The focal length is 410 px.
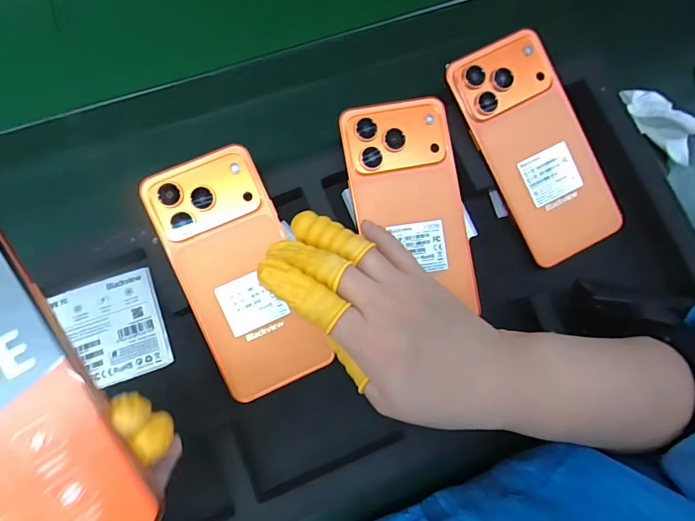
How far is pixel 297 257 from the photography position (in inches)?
8.34

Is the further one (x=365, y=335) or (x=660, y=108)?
(x=660, y=108)

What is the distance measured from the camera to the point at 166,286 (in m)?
0.287

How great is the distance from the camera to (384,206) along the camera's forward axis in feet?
0.937

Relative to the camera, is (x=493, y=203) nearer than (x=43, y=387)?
No

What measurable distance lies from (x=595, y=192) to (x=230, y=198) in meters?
0.260

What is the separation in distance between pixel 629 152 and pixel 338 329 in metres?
0.259

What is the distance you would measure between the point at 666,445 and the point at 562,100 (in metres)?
0.224

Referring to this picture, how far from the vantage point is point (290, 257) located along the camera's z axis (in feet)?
0.698

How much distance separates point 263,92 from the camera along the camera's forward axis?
1.095 ft

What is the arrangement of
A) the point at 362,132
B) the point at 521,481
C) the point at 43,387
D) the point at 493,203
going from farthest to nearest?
1. the point at 493,203
2. the point at 362,132
3. the point at 521,481
4. the point at 43,387

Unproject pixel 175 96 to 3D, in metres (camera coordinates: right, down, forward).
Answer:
(-0.138, -0.132, 0.329)

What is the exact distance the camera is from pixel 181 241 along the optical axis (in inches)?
10.64

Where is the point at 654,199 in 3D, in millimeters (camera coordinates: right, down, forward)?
(219, -43, 292)

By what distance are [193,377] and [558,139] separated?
310mm

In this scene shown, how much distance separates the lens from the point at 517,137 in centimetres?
29.4

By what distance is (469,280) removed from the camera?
0.293 meters

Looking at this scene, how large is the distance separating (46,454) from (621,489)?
0.813 ft

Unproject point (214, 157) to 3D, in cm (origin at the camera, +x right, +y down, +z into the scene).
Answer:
(-8.9, -6.9, 27.4)

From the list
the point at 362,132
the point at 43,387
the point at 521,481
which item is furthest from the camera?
the point at 362,132

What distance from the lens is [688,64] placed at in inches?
13.51

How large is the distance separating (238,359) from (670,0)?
0.465 metres
